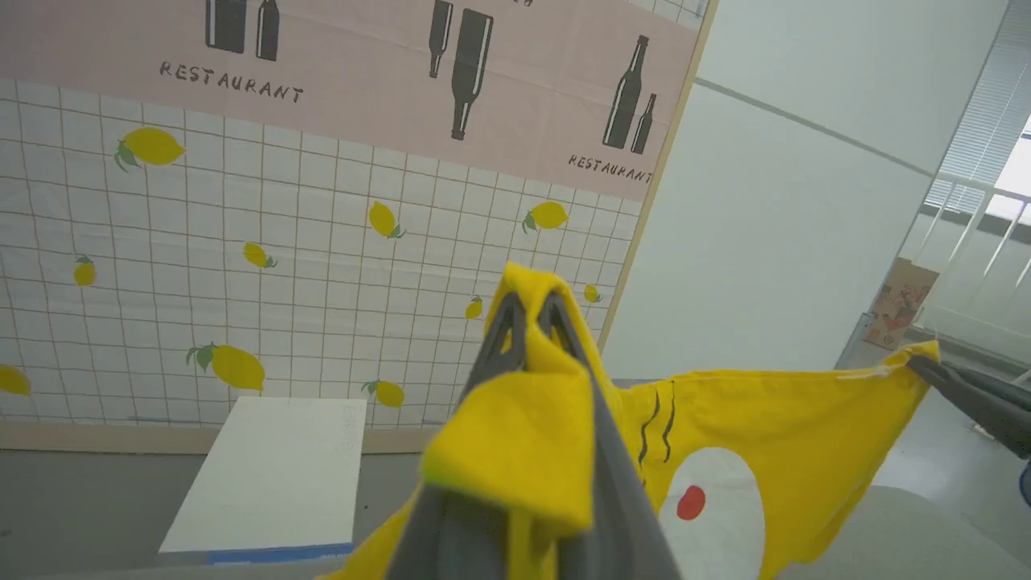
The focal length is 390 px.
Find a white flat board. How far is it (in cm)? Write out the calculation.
Location: (275, 475)
Edge pixels: (193, 480), (357, 485)
Size in pixels = √((357 - 193)² + (485 - 480)²) = 164 px
Physical size ≈ 22.3 cm
Distance from the camera = focal length × physical size / size in pixels = 390 × 22.3 / 164 = 53.0 cm
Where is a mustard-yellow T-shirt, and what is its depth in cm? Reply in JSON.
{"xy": [773, 403], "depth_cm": 25.4}
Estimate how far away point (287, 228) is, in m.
0.60
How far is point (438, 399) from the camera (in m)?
0.80
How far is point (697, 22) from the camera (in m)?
0.65
